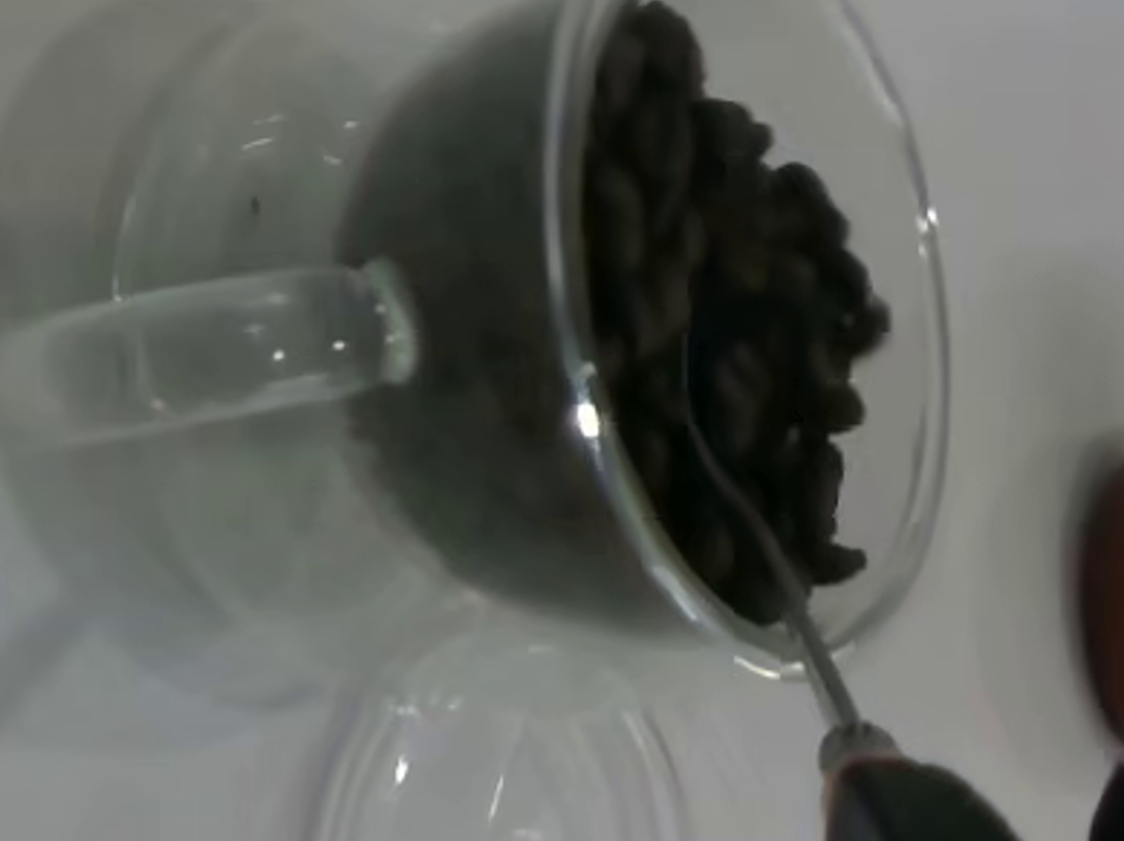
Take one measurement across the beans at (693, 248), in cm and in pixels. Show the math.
Physical span: about 7.2 cm
Edge pixels: (605, 57), (848, 579)
Span in pixels = sqrt((848 - 605)^2 + (579 - 57)^2) = 576 px
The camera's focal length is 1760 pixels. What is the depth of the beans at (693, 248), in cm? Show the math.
Depth = focal length * physical span / span in pixels = 1760 * 7.2 / 576 = 22.0 cm
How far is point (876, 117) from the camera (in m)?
0.24
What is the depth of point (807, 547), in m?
0.22
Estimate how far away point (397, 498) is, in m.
0.21
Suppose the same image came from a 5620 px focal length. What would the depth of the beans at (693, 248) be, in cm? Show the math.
Depth = focal length * physical span / span in pixels = 5620 * 7.2 / 576 = 70.2 cm
